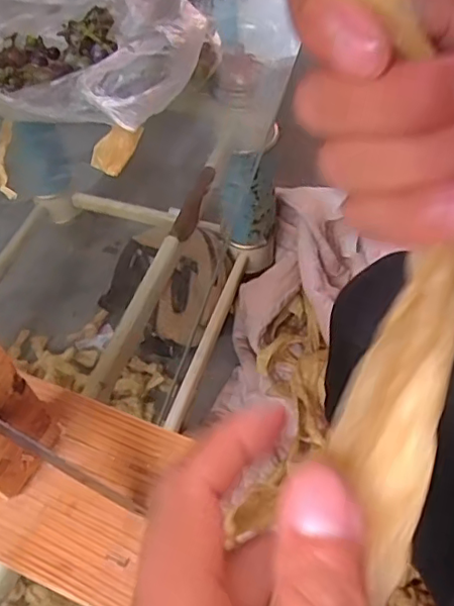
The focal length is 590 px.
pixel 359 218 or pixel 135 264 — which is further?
pixel 135 264

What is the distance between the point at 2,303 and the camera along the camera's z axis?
1.02 metres

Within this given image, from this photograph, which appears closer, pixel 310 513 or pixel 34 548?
pixel 310 513

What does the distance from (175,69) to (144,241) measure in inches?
16.08

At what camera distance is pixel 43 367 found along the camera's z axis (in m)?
0.87

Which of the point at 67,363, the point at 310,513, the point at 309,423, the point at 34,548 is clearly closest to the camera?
the point at 310,513

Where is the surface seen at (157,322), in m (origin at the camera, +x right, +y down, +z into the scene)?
(-0.100, 0.027, 0.856)

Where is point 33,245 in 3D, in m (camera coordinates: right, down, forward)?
(-0.333, -0.099, 1.009)

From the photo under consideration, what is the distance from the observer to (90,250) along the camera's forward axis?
1005mm

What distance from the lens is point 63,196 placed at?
3.025 feet

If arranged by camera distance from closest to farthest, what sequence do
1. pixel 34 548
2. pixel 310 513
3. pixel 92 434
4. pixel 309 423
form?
pixel 310 513, pixel 34 548, pixel 92 434, pixel 309 423

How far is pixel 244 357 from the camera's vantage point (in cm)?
85.0

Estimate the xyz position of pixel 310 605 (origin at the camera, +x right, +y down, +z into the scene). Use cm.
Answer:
(1.7, 6.2, 12.8)

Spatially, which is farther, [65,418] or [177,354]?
[177,354]

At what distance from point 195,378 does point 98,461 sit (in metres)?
0.46

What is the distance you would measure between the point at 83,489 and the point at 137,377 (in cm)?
56.3

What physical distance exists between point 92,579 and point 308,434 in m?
0.50

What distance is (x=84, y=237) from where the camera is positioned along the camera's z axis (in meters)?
1.00

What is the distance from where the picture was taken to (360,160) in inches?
6.08

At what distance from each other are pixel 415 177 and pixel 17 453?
9.09 inches

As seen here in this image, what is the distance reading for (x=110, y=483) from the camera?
30.6 centimetres

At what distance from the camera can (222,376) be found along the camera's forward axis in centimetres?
86.3

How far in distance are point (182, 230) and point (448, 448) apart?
0.30 meters
